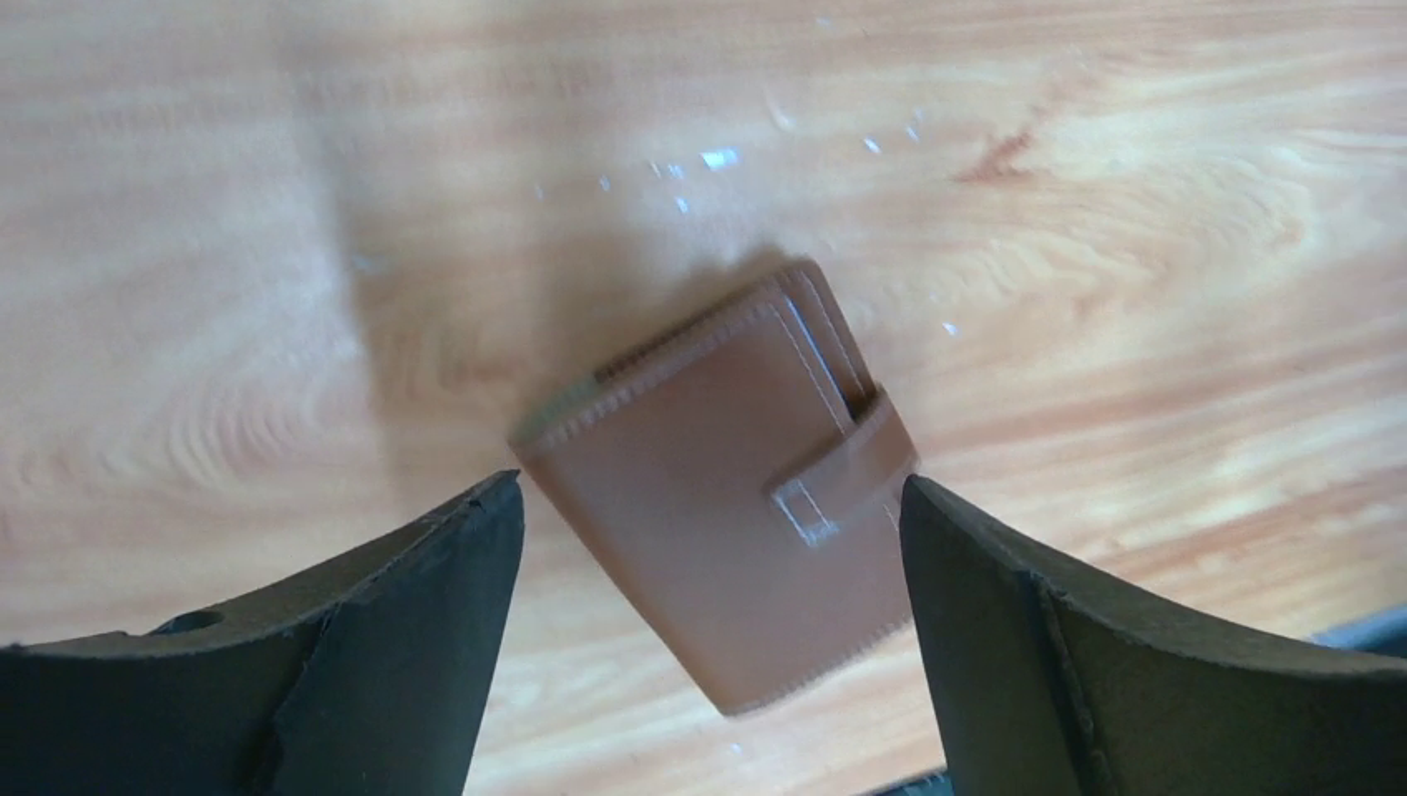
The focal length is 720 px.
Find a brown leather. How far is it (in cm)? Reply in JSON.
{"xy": [715, 473], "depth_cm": 16.4}
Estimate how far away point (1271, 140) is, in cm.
20.5
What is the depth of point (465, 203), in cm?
15.1
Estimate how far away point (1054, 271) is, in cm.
19.8
